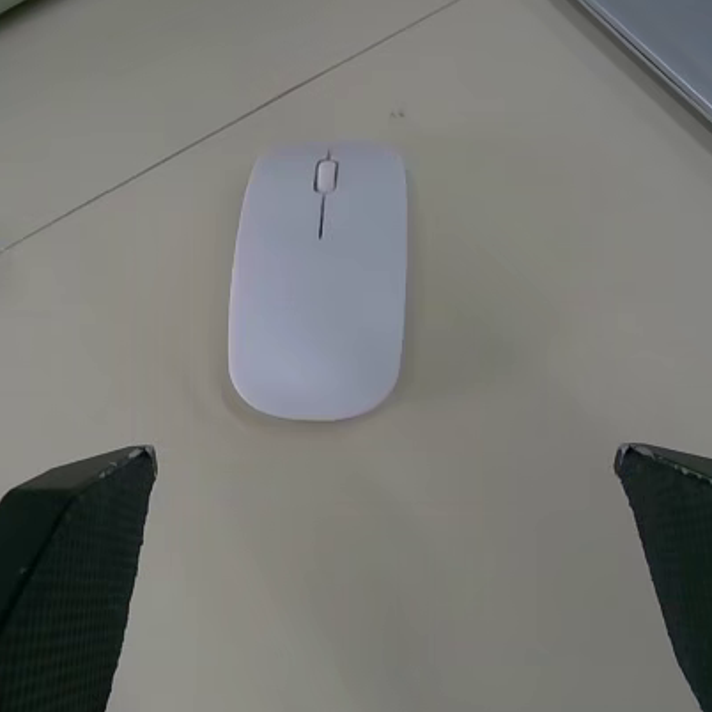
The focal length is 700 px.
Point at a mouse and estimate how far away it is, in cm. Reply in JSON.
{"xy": [319, 278], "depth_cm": 24.9}
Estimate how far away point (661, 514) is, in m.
0.090
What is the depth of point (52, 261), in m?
0.289
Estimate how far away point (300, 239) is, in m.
0.256
